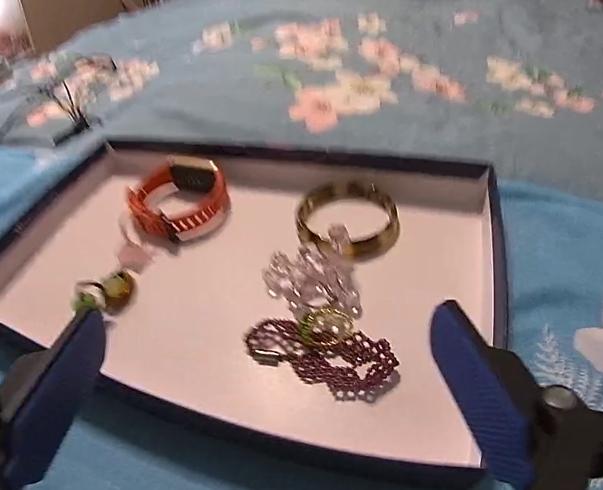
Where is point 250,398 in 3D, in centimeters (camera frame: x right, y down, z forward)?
(-2.2, 6.9, 18.6)

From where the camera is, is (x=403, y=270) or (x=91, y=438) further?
(x=403, y=270)

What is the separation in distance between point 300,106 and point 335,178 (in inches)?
9.95

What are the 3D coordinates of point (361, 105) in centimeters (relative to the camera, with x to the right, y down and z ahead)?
(7.5, -16.7, 50.3)

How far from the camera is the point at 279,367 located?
0.644 feet

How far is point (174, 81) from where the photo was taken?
603 mm

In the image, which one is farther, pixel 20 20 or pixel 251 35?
pixel 20 20

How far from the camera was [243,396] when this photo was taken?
18.6 centimetres

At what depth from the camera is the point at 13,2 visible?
1751 millimetres

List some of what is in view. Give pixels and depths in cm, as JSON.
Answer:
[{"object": "green stone", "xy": [327, 320], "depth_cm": 21.1}]

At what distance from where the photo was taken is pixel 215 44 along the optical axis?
0.730 metres

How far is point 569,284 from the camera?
0.206 m

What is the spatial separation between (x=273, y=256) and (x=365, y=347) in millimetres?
78

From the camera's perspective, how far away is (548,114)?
1.675 feet

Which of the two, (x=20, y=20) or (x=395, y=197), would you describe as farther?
(x=20, y=20)

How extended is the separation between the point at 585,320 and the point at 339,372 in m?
0.130

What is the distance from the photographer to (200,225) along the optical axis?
27.0 cm

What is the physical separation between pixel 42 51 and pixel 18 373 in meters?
2.660
